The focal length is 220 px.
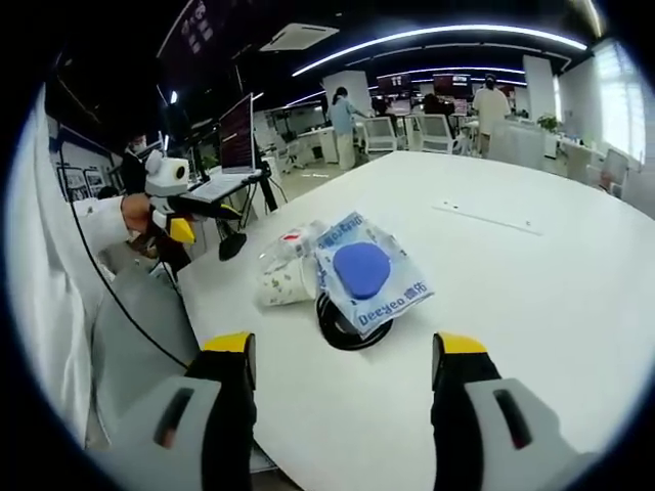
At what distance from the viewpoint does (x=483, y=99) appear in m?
1.660

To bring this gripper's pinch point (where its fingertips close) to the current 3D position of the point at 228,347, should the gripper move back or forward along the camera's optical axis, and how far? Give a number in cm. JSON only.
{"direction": "back", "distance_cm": 4.4}

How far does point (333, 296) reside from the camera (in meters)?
0.291

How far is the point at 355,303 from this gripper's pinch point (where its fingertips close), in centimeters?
14.3

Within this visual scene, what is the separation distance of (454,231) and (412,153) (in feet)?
2.500

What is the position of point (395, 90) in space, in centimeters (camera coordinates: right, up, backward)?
(92.2, 240.4, -279.0)

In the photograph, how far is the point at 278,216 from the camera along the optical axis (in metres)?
0.650

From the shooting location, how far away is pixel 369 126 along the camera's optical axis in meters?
2.768

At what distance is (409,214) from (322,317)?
33.6cm

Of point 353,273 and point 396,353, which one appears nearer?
point 396,353

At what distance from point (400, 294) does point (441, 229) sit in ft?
0.786

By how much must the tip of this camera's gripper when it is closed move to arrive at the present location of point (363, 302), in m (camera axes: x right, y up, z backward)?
(0.021, -0.025, -0.137)

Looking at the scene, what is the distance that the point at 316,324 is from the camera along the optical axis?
0.291 meters

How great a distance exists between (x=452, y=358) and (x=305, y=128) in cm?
581.3

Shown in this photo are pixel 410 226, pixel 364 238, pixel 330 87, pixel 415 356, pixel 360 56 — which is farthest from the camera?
pixel 330 87

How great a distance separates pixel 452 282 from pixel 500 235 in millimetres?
184

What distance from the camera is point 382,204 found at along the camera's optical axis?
0.578 m

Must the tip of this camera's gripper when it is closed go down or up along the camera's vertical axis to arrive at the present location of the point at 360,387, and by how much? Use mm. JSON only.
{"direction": "down", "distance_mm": 112}

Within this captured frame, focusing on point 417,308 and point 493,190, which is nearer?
point 417,308

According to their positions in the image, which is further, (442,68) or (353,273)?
(442,68)

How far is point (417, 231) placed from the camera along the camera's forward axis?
17.06 inches

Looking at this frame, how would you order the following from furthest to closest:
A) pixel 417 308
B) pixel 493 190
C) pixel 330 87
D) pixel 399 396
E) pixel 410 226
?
pixel 330 87 → pixel 493 190 → pixel 410 226 → pixel 417 308 → pixel 399 396

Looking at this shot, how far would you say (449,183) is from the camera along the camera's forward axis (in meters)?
0.614

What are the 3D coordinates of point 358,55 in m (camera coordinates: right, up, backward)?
(0.502, 4.554, -3.880)

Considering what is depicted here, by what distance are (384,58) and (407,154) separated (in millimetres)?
5338

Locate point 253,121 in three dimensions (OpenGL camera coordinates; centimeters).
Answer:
(-24.0, 33.3, -50.9)

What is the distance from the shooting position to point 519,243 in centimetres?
31.8
